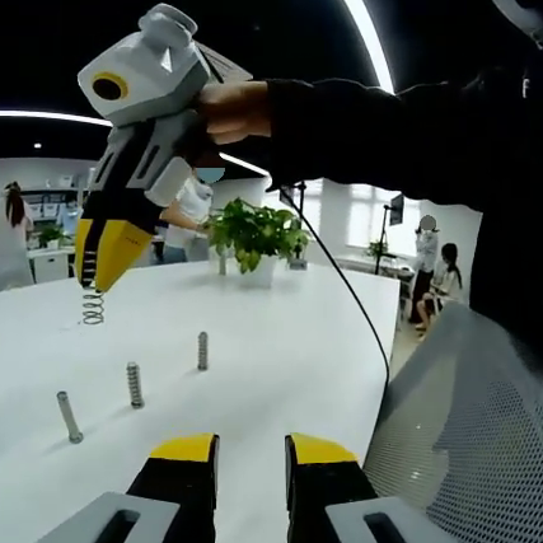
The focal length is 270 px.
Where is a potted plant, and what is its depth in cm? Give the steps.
Position in the image: (265, 235)
Edges: (235, 256), (282, 209)
Span in the image = sqrt((282 - 235)^2 + (256 - 209)^2) = 66 px
True span: about 23.4 cm
Depth = focal length * true span / span in the image = 270 * 23.4 / 66 = 95.7 cm
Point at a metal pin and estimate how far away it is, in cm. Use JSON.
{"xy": [75, 434], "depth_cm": 20.6}
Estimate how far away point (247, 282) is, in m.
1.010
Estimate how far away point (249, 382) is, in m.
0.371
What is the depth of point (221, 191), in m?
6.193
